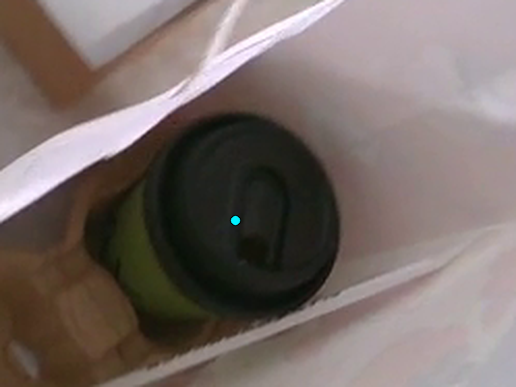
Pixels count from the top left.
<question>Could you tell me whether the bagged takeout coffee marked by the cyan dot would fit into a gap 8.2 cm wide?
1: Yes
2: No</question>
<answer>2</answer>
